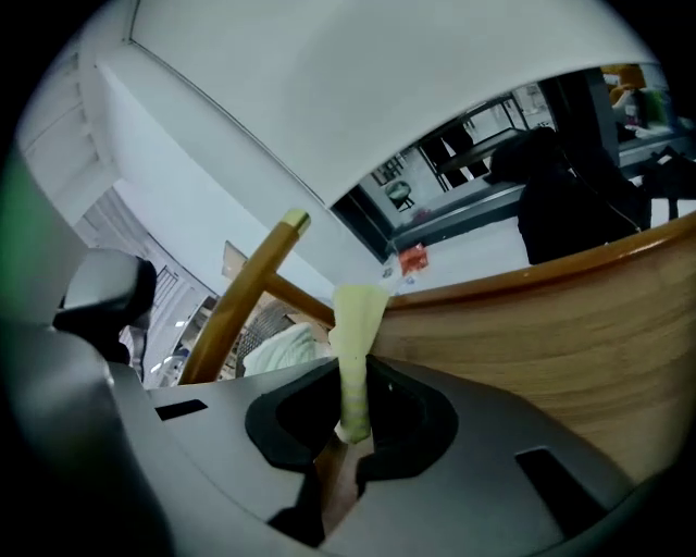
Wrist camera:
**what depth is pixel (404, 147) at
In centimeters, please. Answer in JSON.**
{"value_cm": 32.7}

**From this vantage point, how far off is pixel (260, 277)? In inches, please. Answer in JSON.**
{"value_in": 5.0}

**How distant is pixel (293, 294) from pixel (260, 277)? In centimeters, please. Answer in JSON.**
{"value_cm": 3.3}

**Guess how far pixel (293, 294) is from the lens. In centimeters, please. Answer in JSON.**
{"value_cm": 14.5}

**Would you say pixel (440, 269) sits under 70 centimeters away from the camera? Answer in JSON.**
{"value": true}

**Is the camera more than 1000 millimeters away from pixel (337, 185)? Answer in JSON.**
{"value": false}

